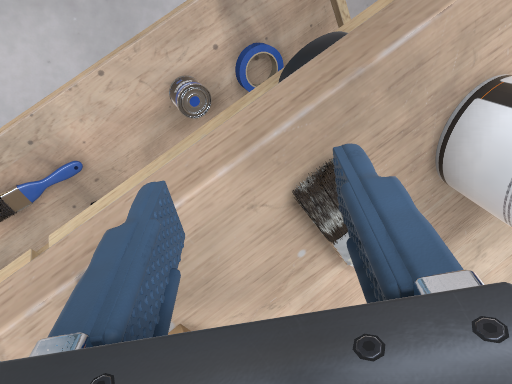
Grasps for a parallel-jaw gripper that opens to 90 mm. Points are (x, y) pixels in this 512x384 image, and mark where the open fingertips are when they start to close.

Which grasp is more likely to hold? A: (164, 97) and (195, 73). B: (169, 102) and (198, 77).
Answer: B

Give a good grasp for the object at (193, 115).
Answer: [[176, 112], [205, 82]]

